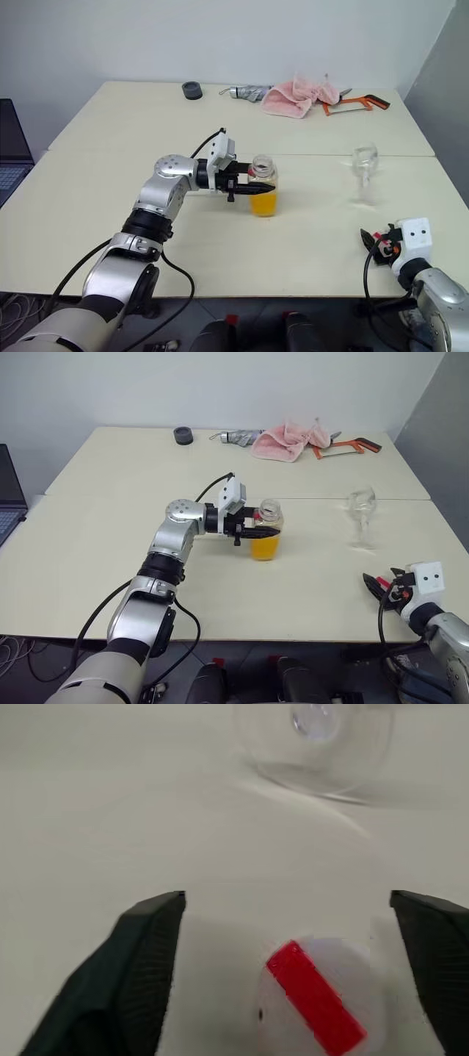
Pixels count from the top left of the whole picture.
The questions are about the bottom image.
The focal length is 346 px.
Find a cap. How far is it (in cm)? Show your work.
Pixel: (319, 999)
Edges: (258, 1008), (384, 1008)
Size in the image = 384 − 258 = 126 px
True size ≈ 3.6 cm
Depth = focal length × true size ÷ size in the image = 346 × 3.6 ÷ 126 = 9.9 cm
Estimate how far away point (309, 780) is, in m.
0.18
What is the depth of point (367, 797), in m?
0.17
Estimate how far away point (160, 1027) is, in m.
0.07
